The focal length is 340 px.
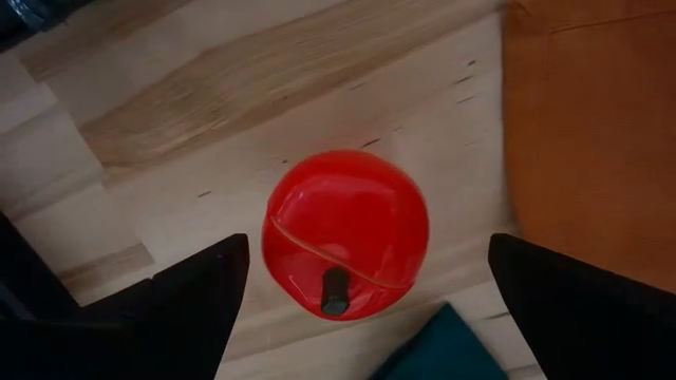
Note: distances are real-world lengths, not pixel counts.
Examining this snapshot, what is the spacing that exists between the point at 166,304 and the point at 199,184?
0.10 m

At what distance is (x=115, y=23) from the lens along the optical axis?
13.1cm

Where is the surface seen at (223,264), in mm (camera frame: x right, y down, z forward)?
(-30, 18, 87)

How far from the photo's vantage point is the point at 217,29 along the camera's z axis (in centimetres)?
13.1

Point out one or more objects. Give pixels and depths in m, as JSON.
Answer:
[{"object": "short dark stem", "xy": [335, 290], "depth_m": 0.092}]

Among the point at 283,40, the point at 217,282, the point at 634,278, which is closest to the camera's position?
the point at 217,282

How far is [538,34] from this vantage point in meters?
0.12

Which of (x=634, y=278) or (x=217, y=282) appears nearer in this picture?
(x=217, y=282)

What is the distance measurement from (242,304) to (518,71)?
164 millimetres

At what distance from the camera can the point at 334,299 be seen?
90 mm

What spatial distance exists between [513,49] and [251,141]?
0.11m

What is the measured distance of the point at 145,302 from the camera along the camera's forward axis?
64 millimetres

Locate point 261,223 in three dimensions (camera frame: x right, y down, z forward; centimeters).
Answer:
(-3.6, 1.4, 15.8)

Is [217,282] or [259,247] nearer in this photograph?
[217,282]

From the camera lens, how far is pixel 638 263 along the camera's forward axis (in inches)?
5.87

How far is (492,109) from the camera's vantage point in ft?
0.45

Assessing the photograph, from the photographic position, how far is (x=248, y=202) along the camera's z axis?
0.508ft

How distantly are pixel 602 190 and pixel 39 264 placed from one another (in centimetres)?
26.0
